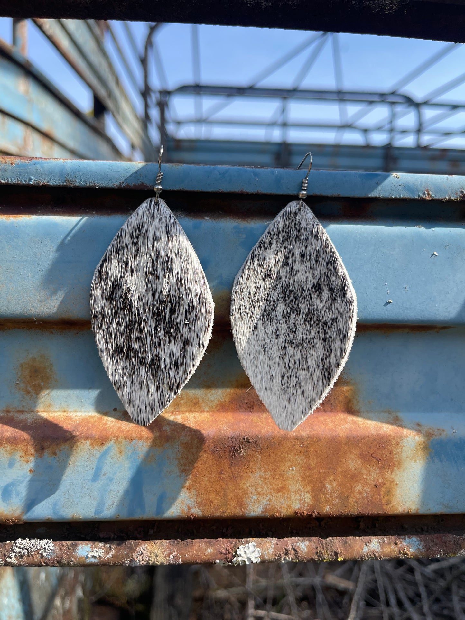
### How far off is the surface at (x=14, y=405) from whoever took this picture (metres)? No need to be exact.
~0.14 metres

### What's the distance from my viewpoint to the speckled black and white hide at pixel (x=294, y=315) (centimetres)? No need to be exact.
~14 centimetres

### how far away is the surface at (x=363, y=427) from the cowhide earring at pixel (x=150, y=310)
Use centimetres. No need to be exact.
~9 centimetres

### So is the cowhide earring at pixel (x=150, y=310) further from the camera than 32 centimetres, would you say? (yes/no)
no

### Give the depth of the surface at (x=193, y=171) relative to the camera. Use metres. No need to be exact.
~0.14 metres

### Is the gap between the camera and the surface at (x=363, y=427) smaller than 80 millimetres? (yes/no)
no

